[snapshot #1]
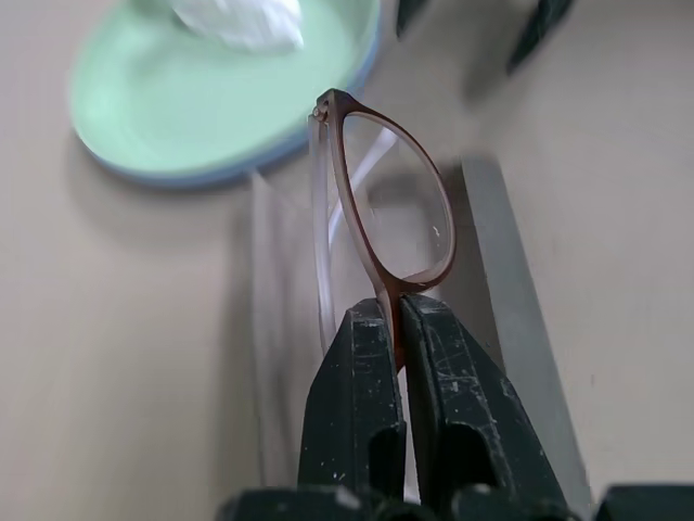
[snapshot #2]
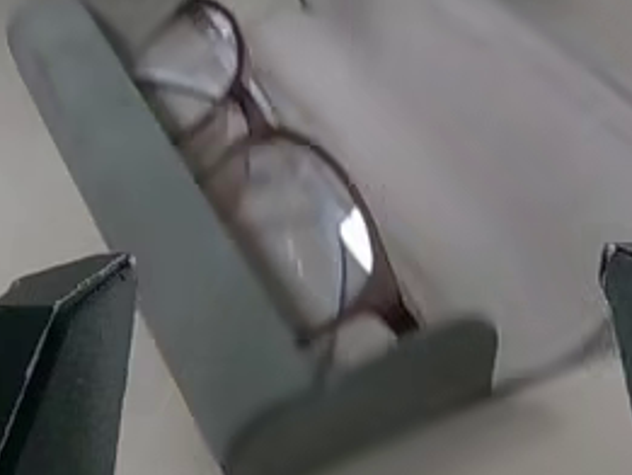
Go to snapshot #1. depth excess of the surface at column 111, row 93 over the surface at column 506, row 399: 20cm
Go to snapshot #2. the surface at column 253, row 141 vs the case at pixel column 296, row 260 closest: the case at pixel column 296, row 260
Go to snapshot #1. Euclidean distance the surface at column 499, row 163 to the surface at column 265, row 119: 13cm
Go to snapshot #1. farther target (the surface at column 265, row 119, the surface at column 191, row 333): the surface at column 265, row 119
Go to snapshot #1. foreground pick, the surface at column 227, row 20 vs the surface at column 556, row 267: the surface at column 556, row 267
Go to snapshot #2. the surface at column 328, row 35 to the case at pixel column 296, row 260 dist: 11cm
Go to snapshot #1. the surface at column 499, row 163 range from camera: 20cm
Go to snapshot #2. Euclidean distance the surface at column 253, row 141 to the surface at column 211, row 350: 7cm
